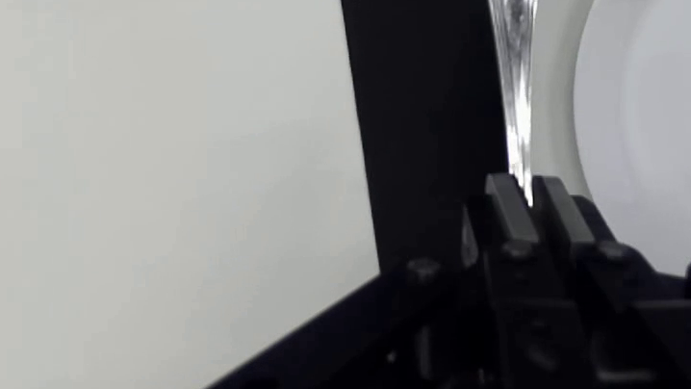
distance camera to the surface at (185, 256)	27.4cm
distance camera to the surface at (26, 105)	26.1cm
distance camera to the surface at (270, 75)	26.4cm
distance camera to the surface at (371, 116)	26.9cm
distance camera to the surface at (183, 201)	27.0cm
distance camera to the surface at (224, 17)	26.0cm
